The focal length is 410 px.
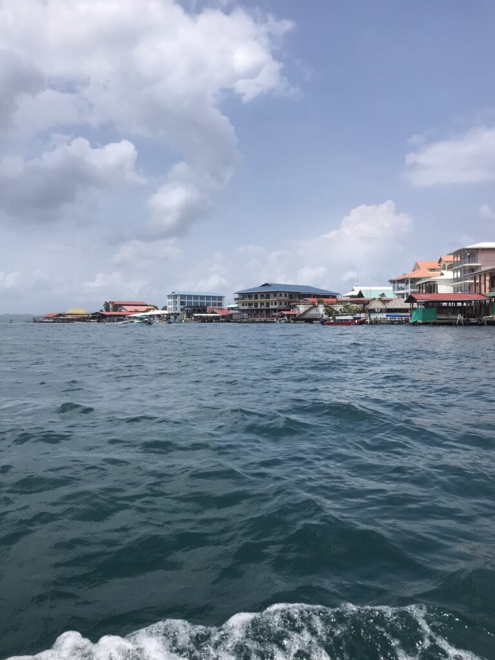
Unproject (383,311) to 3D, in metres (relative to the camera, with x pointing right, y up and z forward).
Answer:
(25.62, 3.45, 76.62)

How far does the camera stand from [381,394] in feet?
40.0

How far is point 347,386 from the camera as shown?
13.8 meters

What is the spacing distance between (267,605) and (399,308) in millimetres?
77034

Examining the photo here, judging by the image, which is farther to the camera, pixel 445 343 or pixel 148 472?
pixel 445 343

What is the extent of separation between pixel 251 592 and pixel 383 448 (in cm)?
448

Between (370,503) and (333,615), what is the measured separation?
206cm

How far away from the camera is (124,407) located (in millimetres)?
10727

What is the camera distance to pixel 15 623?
312 cm

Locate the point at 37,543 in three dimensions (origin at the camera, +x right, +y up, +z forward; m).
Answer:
(-2.18, -2.22, 4.24)

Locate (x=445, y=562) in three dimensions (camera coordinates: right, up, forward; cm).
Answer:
(185, -218, 382)

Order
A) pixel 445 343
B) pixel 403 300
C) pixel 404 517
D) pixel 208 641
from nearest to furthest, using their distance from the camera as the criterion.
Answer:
pixel 208 641, pixel 404 517, pixel 445 343, pixel 403 300

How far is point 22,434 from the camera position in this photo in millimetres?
8242

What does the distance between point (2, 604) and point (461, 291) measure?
7167 cm

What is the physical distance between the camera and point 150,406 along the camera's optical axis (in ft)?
35.3

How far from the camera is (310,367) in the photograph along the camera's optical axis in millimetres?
19031

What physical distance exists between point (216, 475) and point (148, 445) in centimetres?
197

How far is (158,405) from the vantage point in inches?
426

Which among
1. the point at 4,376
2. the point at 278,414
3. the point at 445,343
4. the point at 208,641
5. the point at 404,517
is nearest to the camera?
the point at 208,641

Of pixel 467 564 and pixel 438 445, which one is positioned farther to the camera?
pixel 438 445

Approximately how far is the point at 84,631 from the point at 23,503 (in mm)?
2644

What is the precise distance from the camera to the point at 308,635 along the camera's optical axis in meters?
3.01

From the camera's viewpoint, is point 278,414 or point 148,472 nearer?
point 148,472
